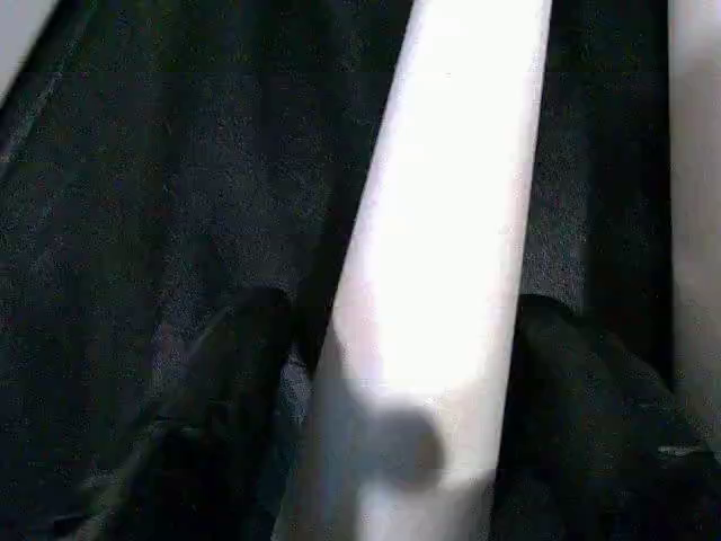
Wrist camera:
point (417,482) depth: 3 in.
